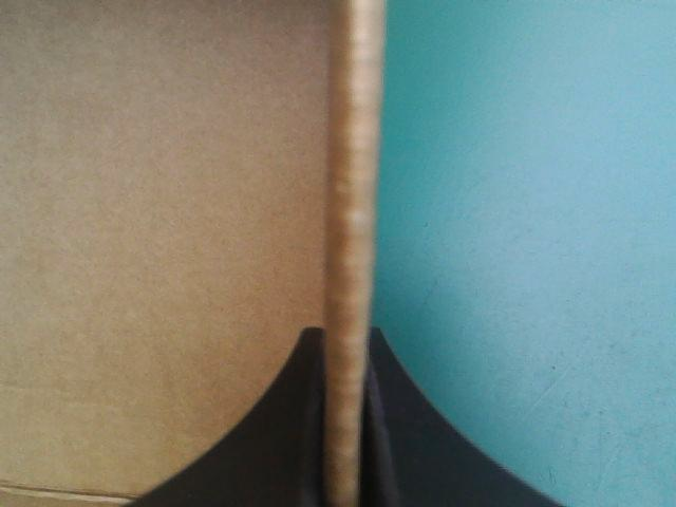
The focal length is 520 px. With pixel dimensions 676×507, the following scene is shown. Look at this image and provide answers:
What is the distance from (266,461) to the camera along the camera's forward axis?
0.069 metres

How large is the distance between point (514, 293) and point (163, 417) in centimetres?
21.2

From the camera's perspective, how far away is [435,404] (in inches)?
12.03

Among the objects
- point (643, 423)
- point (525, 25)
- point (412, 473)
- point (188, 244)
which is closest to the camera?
point (412, 473)

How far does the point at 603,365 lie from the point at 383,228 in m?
0.150

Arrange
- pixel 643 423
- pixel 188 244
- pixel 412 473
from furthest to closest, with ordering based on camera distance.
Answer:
pixel 643 423
pixel 188 244
pixel 412 473

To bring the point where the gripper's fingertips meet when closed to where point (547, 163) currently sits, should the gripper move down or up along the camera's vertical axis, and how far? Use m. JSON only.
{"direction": "up", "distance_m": 0.074}

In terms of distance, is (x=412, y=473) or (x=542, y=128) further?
(x=542, y=128)

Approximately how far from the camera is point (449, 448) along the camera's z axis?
0.073m

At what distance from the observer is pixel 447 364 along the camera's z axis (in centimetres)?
31.1

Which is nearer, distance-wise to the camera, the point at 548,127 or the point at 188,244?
the point at 188,244

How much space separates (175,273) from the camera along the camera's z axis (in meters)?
0.177

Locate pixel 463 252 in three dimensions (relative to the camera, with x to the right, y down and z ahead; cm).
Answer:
(8.0, 1.5, 33.1)

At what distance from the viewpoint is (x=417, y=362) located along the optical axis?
0.316m

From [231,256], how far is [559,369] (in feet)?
0.694

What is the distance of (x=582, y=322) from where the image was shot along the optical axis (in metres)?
0.298

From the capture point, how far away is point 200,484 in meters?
0.062

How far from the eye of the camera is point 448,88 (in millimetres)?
374

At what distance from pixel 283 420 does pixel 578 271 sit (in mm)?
273

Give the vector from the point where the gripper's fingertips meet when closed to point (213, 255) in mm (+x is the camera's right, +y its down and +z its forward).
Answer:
(-42, -23, 51)

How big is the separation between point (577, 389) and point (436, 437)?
24.9 centimetres

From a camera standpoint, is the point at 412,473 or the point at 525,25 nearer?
the point at 412,473

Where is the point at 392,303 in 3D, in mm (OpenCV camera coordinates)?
(35, 48, 332)

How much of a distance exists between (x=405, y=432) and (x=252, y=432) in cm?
2.2

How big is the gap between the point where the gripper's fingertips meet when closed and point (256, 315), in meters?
0.060

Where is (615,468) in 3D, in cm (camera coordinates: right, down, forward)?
(14.3, 12.4, 27.1)

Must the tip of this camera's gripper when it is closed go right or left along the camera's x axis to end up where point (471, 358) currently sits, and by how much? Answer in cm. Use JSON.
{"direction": "right", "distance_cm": 7.8}
